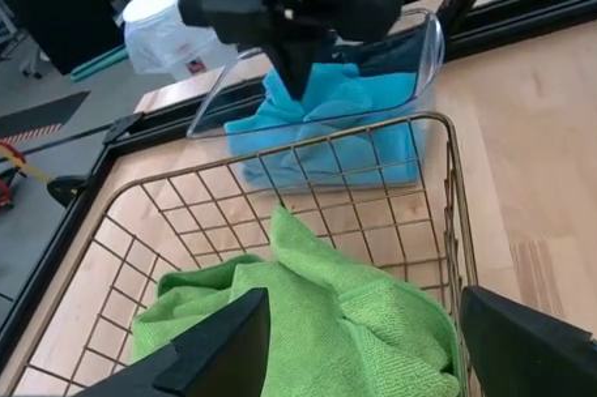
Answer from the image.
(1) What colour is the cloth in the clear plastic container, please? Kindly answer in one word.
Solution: Blue
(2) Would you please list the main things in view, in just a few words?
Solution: Wire basket, two cloths, clear container, wooden surface, black gripper.
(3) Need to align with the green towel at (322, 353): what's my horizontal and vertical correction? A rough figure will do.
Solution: Roughly 0 in left and 5 in down.
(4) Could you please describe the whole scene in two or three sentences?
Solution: A wire basket holding a green cloth sits on a light wooden surface, with black gripper fingers at the bottom of the view. Behind it is a clear plastic container with a blue cloth inside. A grey floor and a few other items are visible in the background at the upper left.
